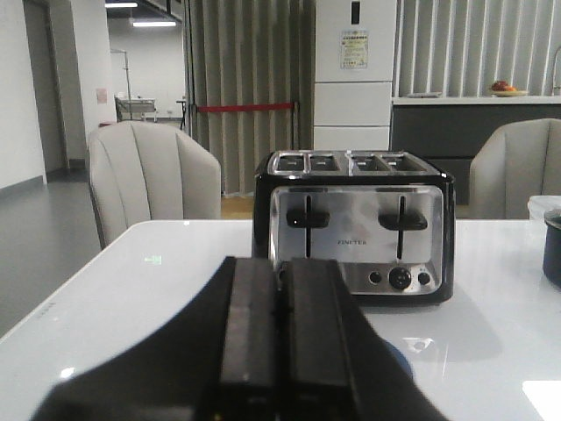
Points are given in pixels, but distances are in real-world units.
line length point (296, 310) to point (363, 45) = 339.9cm
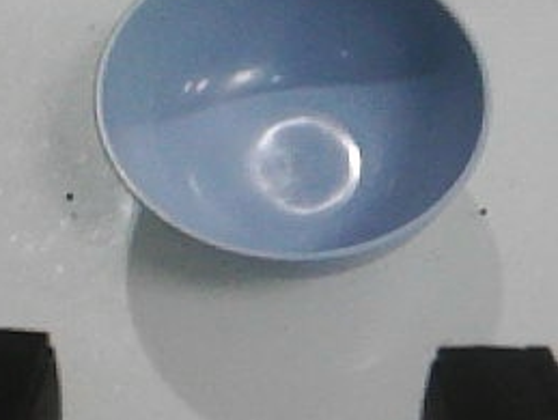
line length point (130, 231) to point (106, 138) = 5.8cm
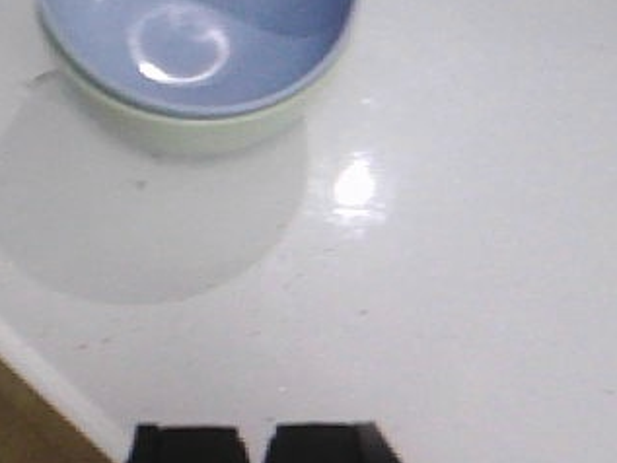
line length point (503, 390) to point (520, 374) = 1.1cm
